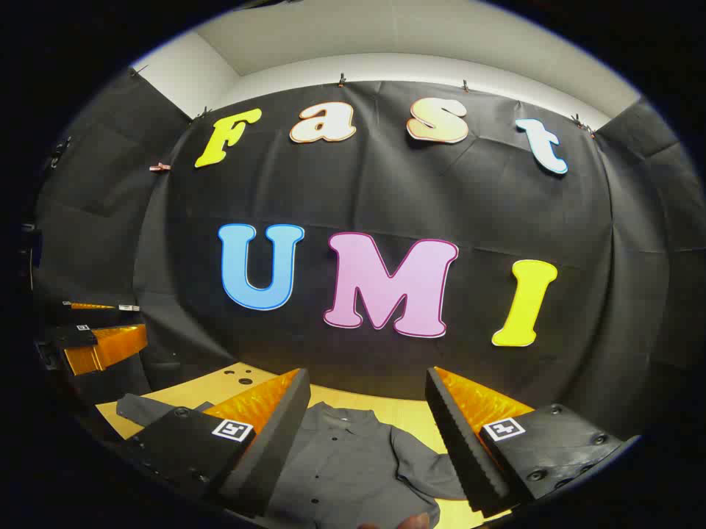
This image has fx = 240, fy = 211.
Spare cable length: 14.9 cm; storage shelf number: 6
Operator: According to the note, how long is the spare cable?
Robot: The spare cable is 14.9 cm long.
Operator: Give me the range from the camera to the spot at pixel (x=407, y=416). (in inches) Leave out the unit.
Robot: 23.6
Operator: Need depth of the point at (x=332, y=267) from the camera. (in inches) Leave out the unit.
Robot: 27.5
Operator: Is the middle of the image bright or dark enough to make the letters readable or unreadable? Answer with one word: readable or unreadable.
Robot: Readable
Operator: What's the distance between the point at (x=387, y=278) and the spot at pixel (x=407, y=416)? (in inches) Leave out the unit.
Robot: 20.5
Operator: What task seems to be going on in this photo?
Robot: A gripper seems to be getting ready to handle or fold a garment laid out on a flat surface.
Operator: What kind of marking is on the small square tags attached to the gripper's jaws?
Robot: The tags carry black-and-white square patterns that look like fiducial markers.
